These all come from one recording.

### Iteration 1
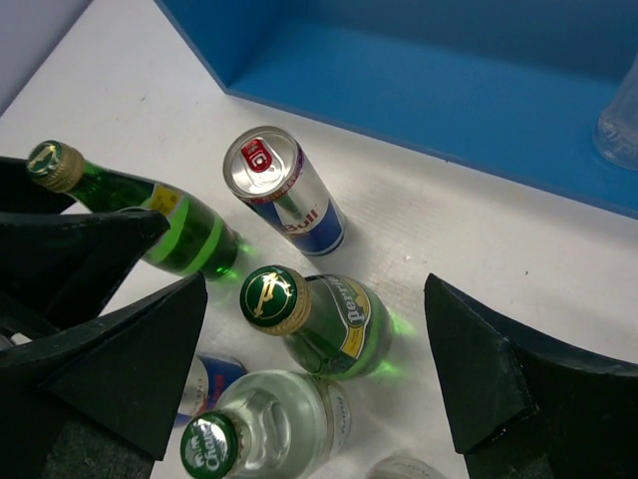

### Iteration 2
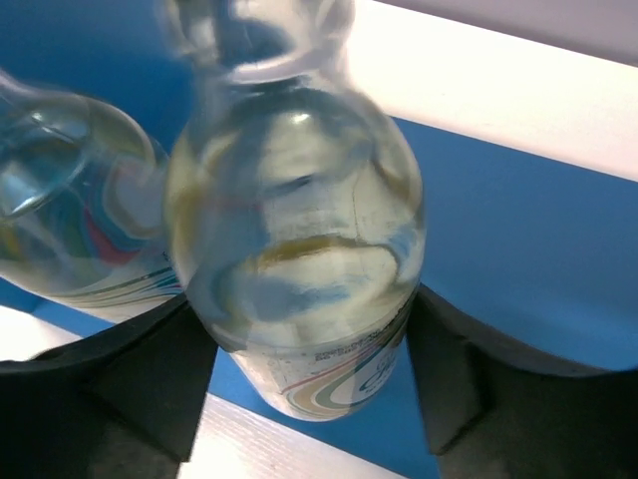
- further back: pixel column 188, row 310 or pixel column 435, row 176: pixel column 435, row 176
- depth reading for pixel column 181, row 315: 4 inches
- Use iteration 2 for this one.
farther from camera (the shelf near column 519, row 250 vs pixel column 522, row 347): the shelf near column 519, row 250
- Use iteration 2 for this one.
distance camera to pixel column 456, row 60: 11 inches
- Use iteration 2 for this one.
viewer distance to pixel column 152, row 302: 6 inches
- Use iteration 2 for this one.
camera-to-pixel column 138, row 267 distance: 5 inches
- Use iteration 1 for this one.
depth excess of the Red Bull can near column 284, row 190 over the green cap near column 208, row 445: 3 inches
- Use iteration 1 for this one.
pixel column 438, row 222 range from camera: 13 inches
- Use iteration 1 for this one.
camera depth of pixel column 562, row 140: 13 inches
